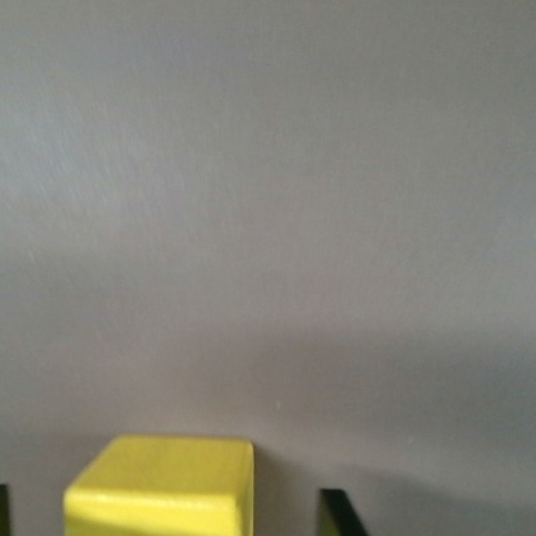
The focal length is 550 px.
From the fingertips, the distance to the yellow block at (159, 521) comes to 2.3 cm.
